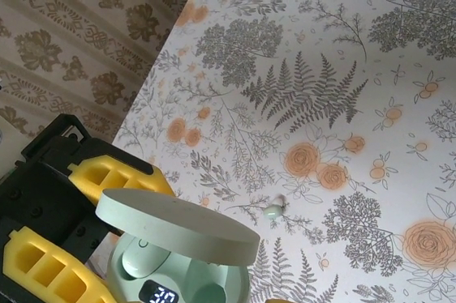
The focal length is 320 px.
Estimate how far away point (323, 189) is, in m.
0.337
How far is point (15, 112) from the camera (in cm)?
55.1
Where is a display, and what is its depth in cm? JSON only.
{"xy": [155, 295], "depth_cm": 11.7}
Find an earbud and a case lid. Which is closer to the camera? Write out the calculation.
Earbud: pixel (143, 257), depth ≈ 12.2 cm
Case lid: pixel (178, 226), depth ≈ 9.4 cm
Comparison: 9.4 < 12.2
Closer to the camera: case lid
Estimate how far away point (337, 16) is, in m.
0.369
